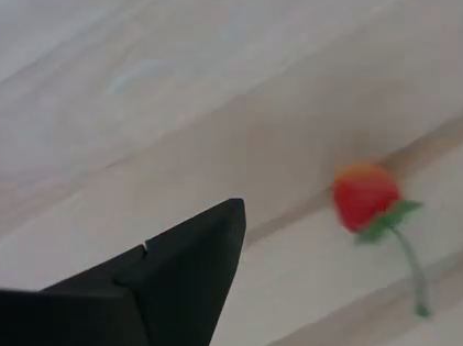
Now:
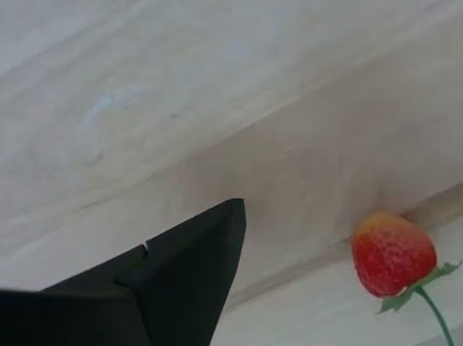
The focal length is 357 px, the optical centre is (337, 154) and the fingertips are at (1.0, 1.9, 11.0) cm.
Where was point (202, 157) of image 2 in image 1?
[208, 120]
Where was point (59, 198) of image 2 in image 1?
[86, 160]
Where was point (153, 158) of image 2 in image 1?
[167, 122]
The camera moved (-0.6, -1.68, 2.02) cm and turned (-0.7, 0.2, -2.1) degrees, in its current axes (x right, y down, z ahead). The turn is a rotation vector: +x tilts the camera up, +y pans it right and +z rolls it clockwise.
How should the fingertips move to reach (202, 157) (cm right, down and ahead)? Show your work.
Same point in image 1: (208, 120)
Lens distortion: small
With the camera's turn undone = (208, 120) rotated by (0.7, -0.2, 2.1) degrees = (208, 111)
Disparity in y = 111 - 157 = -46 px
Pixels from centre = 111 - 154 = -43 px
Depth = (focal length × move down - pixels from centre × move ahead) / disparity = (357 × (-1.68) - (-43) × 2.02) / (-46) = (-599.76 - (-86.86)) / (-46) = -512.9 / (-46) = 11.2 cm
Right of the camera = (x - centre x) × depth / focal length = (202 - 337) × 11.2 / 357 = -4.2 cm
Down from the camera = (y - centre y) × depth / focal length = (157 - 154) × 11.2 / 357 = 0.1 cm
From the fingertips = (right, down, depth) - fingertips = (-4.2, 0.1, 11.2) - (1.0, 1.9, 11.0) = (-5.2, -1.8, 0.2) cm
Would the fingertips close on that exact spot? no
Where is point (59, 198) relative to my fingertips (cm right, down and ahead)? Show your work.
Same point in image 1: (86, 160)
Lens distortion: small
With the camera's turn undone = (86, 160) rotated by (0.7, -0.2, 2.1) degrees = (84, 146)
Disparity in y = 146 - 198 = -52 px
Pixels from centre = 146 - 154 = -8 px
Depth = (focal length × move down - pixels from centre × move ahead) / disparity = (357 × (-1.68) - (-8) × 2.02) / (-52) = (-599.76 - (-16.16)) / (-52) = -583.6 / (-52) = 11.2 cm
Right of the camera = (x - centre x) × depth / focal length = (59 - 337) × 11.2 / 357 = -8.7 cm
Down from the camera = (y - centre y) × depth / focal length = (198 - 154) × 11.2 / 357 = 1.4 cm
From the fingertips = (right, down, depth) - fingertips = (-8.7, 1.4, 11.2) - (1.0, 1.9, 11.0) = (-9.7, -0.5, 0.2) cm
Would the fingertips close on that exact spot? no
